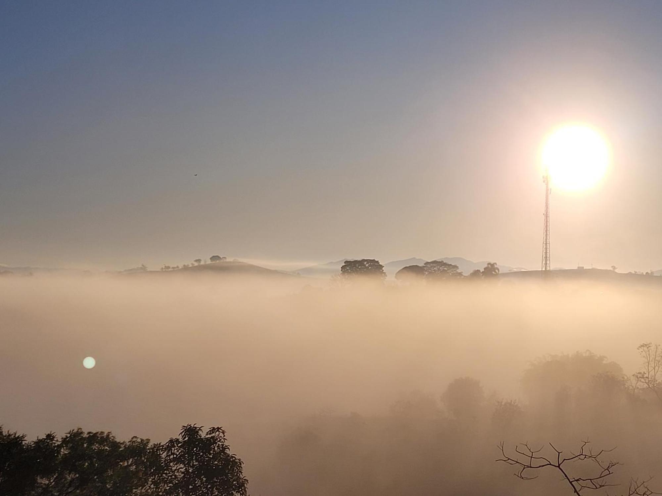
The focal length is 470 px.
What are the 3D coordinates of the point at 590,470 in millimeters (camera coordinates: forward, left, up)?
(49875, -27698, -23779)

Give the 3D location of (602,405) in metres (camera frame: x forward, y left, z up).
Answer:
(64.94, -37.72, -21.86)

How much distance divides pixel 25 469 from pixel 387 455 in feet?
157

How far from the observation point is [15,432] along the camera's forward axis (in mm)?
23438

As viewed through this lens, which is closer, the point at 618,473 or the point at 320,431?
the point at 618,473

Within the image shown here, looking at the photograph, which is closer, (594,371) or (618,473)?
(618,473)

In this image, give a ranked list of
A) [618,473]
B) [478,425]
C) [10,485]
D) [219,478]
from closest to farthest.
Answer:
[10,485]
[219,478]
[618,473]
[478,425]

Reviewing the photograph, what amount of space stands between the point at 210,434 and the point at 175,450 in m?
2.11

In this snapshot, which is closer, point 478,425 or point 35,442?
point 35,442

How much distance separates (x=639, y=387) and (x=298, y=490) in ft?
175

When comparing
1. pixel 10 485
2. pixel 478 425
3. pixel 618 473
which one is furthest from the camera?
pixel 478 425

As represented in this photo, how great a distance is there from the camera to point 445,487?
53.1m

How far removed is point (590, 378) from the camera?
7200 centimetres

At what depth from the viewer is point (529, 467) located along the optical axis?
6477 mm

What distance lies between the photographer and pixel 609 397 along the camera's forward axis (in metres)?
65.8

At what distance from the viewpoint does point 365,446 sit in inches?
2517

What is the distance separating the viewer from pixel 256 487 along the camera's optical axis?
186ft

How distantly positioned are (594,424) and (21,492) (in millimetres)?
66173

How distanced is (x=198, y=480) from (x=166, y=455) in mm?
2304

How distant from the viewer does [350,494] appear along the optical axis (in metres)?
53.7

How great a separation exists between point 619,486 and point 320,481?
33257 mm

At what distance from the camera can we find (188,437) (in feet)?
84.8

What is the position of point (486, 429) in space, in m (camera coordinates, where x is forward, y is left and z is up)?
(65.69, -21.79, -25.55)
